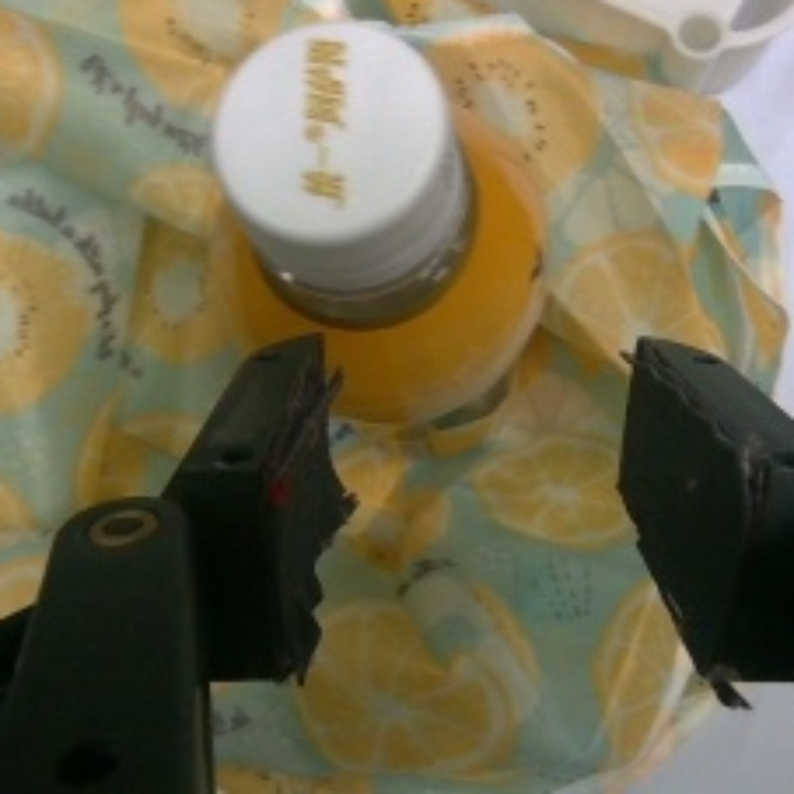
the cap seen at 341,169 camera range	9.0 centimetres
the small bottle seen at 379,250 depth value	9.4 centimetres
estimated width of the cap seen at 341,169	2.8 centimetres
range the cap seen at 341,169 to the small bottle seen at 379,250	1.1 centimetres
